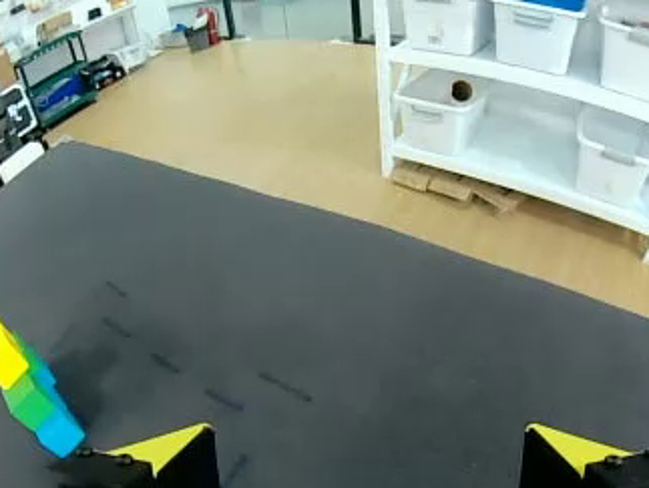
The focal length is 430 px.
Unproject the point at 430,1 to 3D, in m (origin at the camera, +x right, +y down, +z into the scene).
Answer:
(0.315, -0.802, 1.189)

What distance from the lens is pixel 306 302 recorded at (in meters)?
0.348

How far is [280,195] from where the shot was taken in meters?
1.804

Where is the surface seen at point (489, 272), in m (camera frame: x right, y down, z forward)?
(0.140, 0.023, 0.343)

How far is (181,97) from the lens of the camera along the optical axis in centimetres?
293.5

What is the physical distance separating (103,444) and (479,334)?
1.000 ft

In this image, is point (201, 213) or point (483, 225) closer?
point (201, 213)

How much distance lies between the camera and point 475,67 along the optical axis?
123.4 cm

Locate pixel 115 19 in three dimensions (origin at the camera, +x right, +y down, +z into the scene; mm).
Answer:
(-2306, -2429, 3697)

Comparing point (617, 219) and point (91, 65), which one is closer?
point (617, 219)

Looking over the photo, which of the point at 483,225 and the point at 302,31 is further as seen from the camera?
the point at 302,31

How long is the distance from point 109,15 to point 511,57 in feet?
13.355

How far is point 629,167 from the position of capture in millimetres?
1128

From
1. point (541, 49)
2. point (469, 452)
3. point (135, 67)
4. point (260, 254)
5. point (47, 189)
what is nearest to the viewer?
point (469, 452)

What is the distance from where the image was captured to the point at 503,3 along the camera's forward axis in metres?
1.056

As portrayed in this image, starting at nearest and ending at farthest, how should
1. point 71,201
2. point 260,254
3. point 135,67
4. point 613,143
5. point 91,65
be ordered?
1. point 260,254
2. point 71,201
3. point 613,143
4. point 91,65
5. point 135,67

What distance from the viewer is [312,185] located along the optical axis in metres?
1.820

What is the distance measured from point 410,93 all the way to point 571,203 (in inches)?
28.39

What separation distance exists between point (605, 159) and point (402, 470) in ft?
4.417

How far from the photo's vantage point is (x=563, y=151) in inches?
58.63

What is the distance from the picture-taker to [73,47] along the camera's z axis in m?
3.373

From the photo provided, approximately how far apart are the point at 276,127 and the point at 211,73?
4.596 ft

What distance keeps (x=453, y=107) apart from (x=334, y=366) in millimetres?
1305
